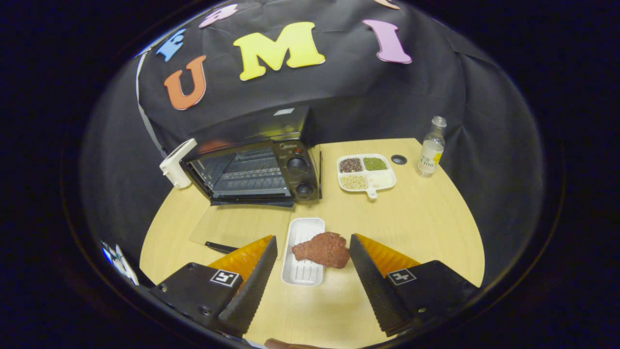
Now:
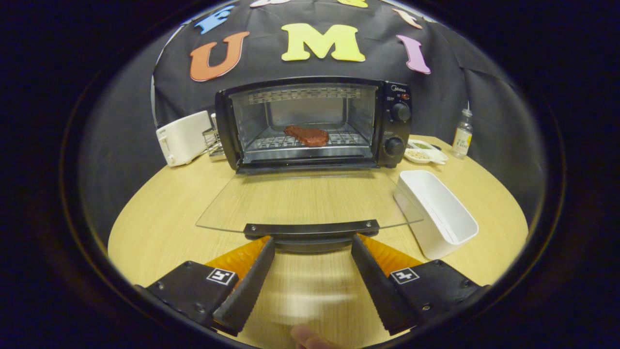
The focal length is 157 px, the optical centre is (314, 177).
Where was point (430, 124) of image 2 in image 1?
[416, 121]
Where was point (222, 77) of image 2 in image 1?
[197, 104]
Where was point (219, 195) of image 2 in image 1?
[206, 218]
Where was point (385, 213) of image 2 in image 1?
[284, 243]
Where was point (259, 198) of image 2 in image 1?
[223, 222]
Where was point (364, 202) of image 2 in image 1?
[274, 233]
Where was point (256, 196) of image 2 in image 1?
[223, 221]
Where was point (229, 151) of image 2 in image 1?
[204, 193]
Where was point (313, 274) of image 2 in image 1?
hidden
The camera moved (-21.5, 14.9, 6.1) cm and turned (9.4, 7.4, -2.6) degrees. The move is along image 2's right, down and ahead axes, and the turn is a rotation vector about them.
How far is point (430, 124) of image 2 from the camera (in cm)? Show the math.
In image 1: (416, 121)
Lens distortion: too large to triangulate
Depth by eye: about 62.0 cm
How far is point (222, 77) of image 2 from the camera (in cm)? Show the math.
In image 1: (197, 104)
Lens distortion: too large to triangulate
Depth by eye: about 43.7 cm
